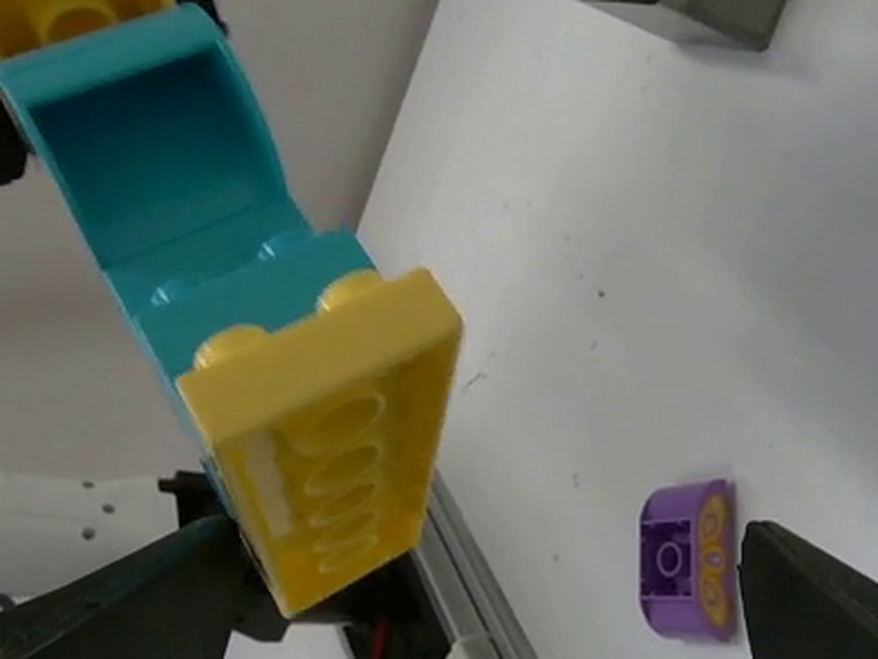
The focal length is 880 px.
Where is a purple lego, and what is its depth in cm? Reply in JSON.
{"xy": [688, 521], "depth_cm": 33.9}
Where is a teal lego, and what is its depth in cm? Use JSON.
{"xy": [139, 115], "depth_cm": 12.7}
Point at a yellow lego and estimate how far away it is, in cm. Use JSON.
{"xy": [314, 413], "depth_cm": 10.0}
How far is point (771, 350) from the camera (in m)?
0.34
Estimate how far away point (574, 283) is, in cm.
46.2
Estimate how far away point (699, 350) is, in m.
0.38
